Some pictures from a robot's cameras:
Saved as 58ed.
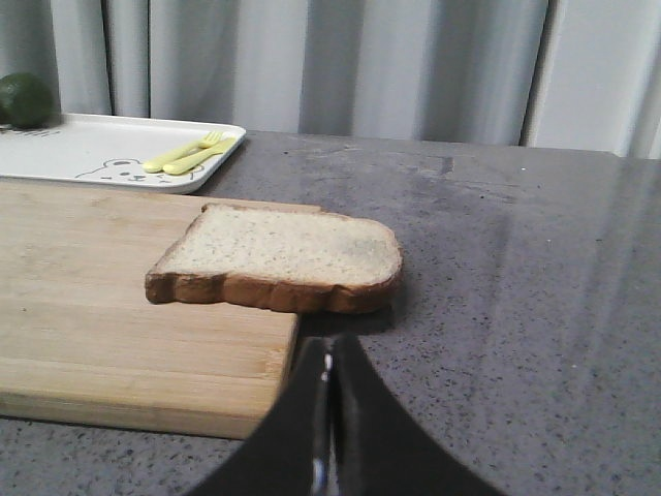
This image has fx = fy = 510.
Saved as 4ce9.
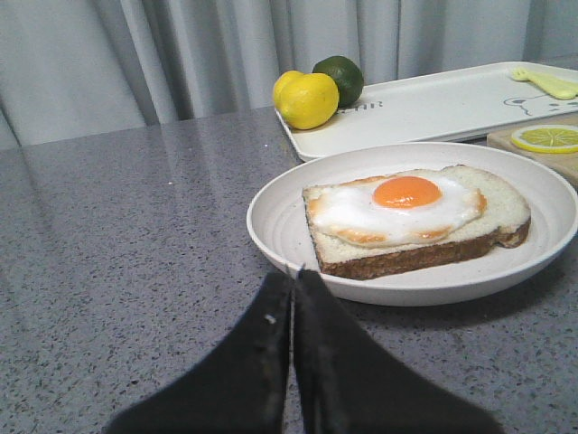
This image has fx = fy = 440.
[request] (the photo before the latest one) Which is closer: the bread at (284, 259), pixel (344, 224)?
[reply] It looks like the bread at (284, 259) is nearer.
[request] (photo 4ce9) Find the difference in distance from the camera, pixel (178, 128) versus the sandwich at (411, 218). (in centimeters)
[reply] by 38.3 cm
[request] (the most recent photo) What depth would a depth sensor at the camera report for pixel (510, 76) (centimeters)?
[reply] Depth: 62.4 cm.
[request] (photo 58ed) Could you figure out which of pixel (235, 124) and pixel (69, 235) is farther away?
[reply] I'd go with pixel (235, 124).
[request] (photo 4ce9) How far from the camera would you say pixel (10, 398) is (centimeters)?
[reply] That's 21.1 cm.
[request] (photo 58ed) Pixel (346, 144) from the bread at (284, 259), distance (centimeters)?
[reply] Around 44.4 cm.
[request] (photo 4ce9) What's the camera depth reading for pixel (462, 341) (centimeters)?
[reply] Close to 20.2 cm.
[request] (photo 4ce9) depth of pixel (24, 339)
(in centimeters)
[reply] Around 25.0 cm.
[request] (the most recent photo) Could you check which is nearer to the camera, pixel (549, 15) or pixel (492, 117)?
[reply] Pretty sure it's pixel (492, 117).
